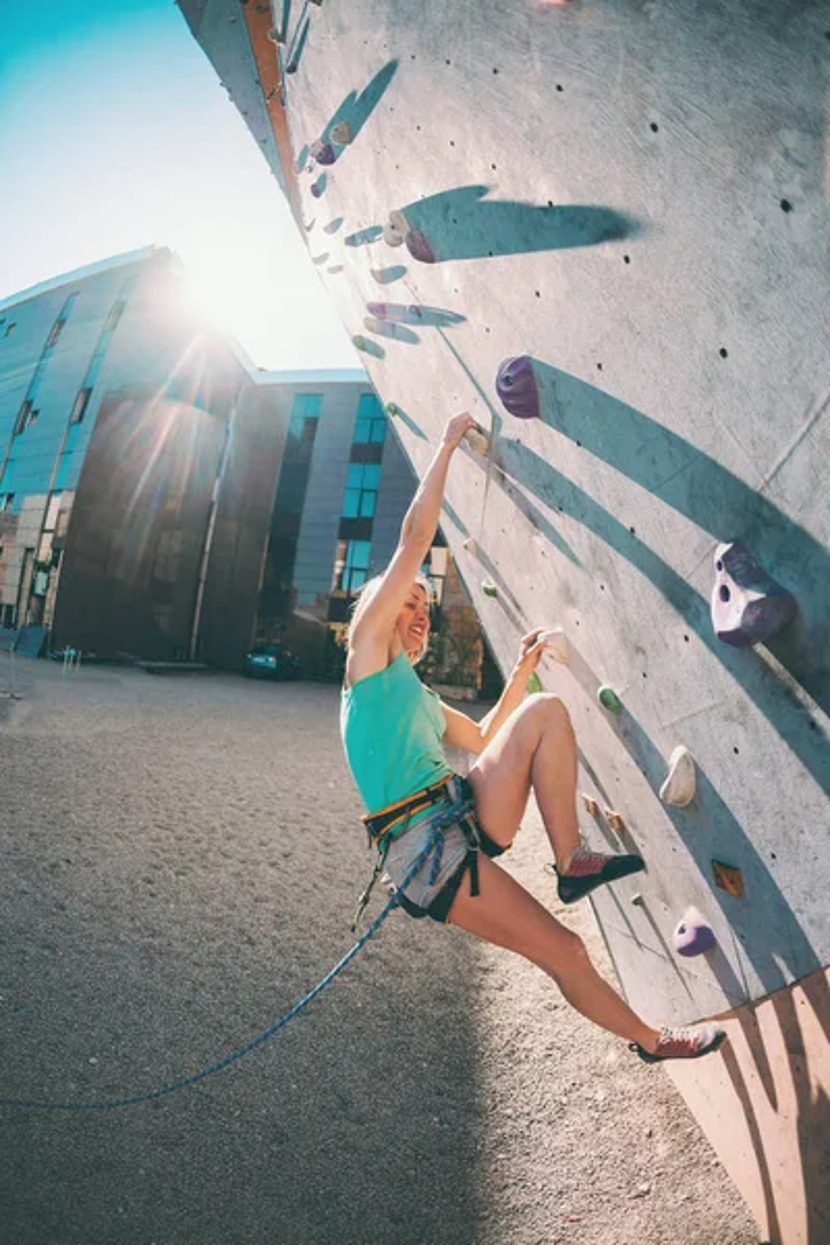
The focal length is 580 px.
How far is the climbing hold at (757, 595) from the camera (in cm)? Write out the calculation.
Edges: (739, 544), (739, 646)
Real span ≈ 16.8 cm
Span in the image = 646 - 544 = 102 px
Distance from the camera = focal length × real span / span in the image = 580 × 16.8 / 102 = 95.5 cm
